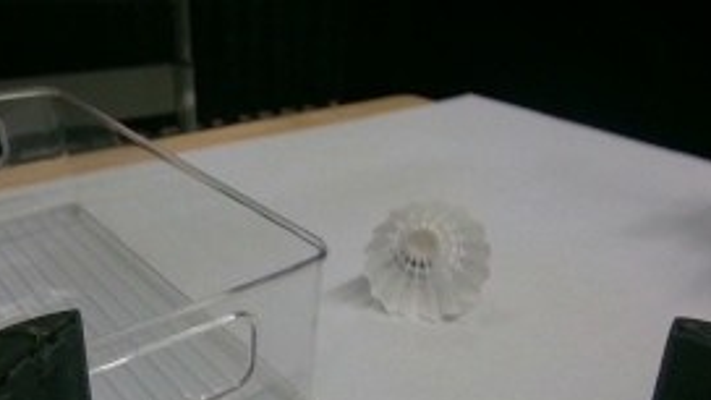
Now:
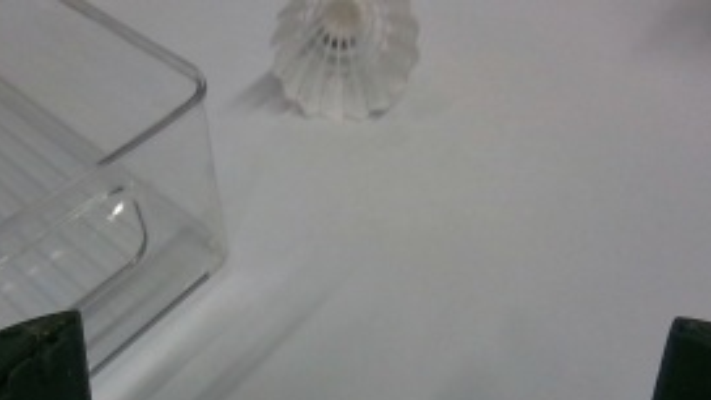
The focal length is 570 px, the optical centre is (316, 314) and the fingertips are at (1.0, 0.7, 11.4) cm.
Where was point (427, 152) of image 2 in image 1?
[494, 354]
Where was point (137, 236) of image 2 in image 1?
[245, 363]
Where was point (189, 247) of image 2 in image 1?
[274, 399]
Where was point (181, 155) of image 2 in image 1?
[294, 304]
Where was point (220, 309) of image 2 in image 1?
out of view
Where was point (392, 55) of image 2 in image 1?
[464, 273]
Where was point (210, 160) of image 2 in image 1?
[315, 315]
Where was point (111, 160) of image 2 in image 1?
[237, 291]
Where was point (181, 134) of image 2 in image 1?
[298, 285]
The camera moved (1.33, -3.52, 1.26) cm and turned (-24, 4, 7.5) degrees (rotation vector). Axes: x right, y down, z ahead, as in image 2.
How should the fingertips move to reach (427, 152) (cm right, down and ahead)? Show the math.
Match in image 1: (494, 354)
Lens distortion: small
Corrected for the turn = (494, 354) rotated by (24, -4, -7.5) degrees = (449, 86)
Shift in y = 86 - 152 = -66 px
Pixels from centre = 86 - 314 = -228 px
Depth = (focal length * move down - pixels from centre * move ahead) / shift = (570 * (-3.52) - (-228) * 1.26) / (-66) = (-2006.4 - (-287.28)) / (-66) = -1719.12 / (-66) = 26.0 cm
Right of the camera = (x - centre x) * depth / focal length = (427 - 316) * 26.0 / 570 = 5.1 cm
Down from the camera = (y - centre y) * depth / focal length = (152 - 314) * 26.0 / 570 = -7.4 cm
From the fingertips = (right, down, depth) - fingertips = (5.1, -7.4, 26.0) - (1.0, 0.7, 11.4) = (4.1, -8.1, 14.6) cm
Between the fingers? no
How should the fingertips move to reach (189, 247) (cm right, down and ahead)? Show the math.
Match in image 1: (274, 399)
Lens distortion: small
Corrected for the turn = (274, 399) rotated by (24, -4, -7.5) degrees = (227, 164)
Shift in y = 164 - 247 = -83 px
Pixels from centre = 164 - 314 = -150 px
Depth = (focal length * move down - pixels from centre * move ahead) / shift = (570 * (-3.52) - (-150) * 1.26) / (-83) = (-2006.4 - (-189)) / (-83) = -1817.4 / (-83) = 21.9 cm
Right of the camera = (x - centre x) * depth / focal length = (189 - 316) * 21.9 / 570 = -4.9 cm
Down from the camera = (y - centre y) * depth / focal length = (247 - 314) * 21.9 / 570 = -2.6 cm
From the fingertips = (right, down, depth) - fingertips = (-4.9, -2.6, 21.9) - (1.0, 0.7, 11.4) = (-5.9, -3.3, 10.5) cm
Between the fingers? no
